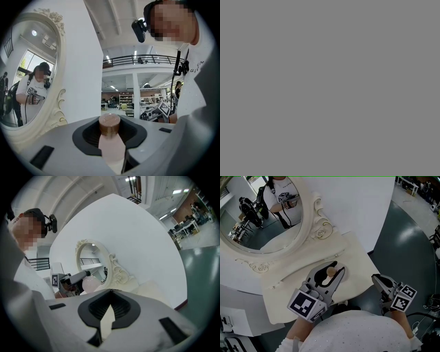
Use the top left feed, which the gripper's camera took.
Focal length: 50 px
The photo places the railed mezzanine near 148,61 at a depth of 8 feet.
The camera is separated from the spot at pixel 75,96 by 1 foot.
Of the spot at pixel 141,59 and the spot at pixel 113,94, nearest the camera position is the spot at pixel 141,59.
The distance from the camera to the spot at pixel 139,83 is 13 feet.
